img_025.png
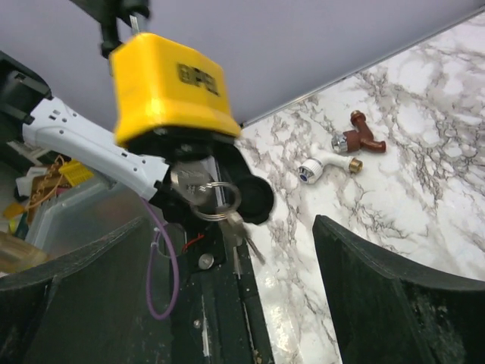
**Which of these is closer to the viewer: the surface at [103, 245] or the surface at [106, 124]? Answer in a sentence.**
The surface at [103, 245] is in front.

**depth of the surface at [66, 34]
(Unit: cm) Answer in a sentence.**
Its depth is about 56.4 centimeters.

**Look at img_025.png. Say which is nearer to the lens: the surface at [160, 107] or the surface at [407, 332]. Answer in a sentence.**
That would be the surface at [407, 332].

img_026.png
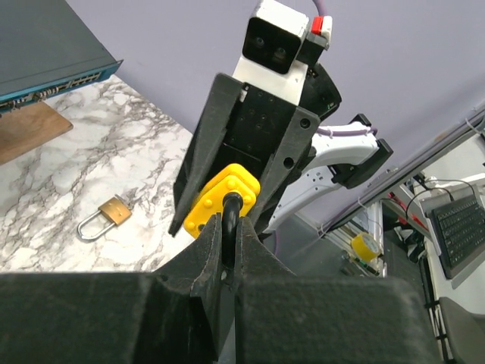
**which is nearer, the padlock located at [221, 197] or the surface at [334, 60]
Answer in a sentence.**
The padlock located at [221, 197] sits closer.

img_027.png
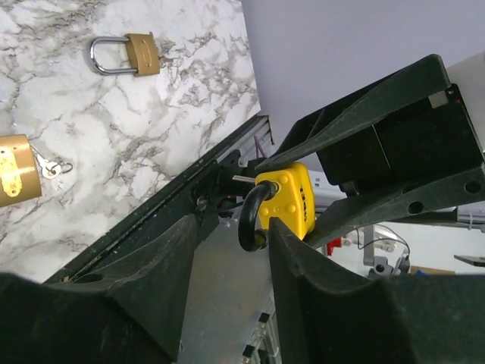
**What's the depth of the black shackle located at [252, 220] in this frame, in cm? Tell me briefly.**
Maybe 13.5 centimeters.

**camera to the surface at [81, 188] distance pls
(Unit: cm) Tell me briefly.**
Around 37.0 centimeters.

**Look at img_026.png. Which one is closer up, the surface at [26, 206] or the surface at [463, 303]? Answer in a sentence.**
The surface at [26, 206] is closest.

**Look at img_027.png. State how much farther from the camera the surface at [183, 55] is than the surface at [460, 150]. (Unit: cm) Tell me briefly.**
About 35.0 centimeters further away.

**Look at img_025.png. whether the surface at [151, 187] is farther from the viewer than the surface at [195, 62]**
yes

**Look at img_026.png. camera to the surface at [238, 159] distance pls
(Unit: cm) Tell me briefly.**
Depth: 24.7 centimeters.

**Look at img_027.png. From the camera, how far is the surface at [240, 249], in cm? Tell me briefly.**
Close to 75.2 centimeters.

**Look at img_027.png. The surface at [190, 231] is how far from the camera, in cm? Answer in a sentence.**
It's roughly 14.1 centimeters from the lens.

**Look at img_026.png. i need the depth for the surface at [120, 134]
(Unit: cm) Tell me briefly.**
Depth: 80.0 centimeters.

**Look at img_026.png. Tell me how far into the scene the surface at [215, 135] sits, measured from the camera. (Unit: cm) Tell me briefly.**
Around 21.4 centimeters.

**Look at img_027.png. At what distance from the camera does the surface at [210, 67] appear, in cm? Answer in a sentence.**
The camera is 60.9 centimeters from the surface at [210, 67].

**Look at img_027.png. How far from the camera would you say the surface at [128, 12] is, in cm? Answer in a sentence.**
The depth is 42.3 centimeters.

